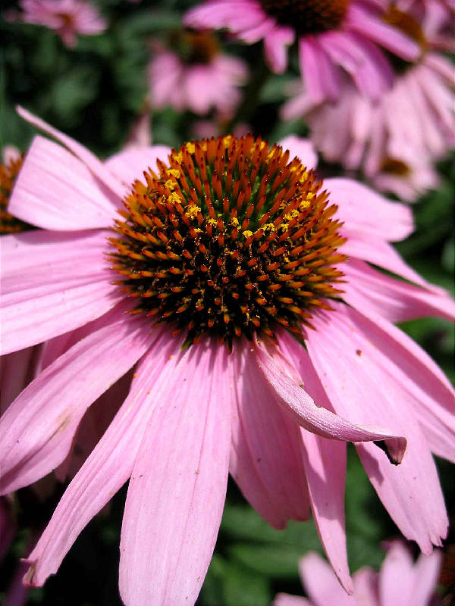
In this image, the depth of the drooping pink petal near (x=105, y=461) is roughly 0.12 metres.
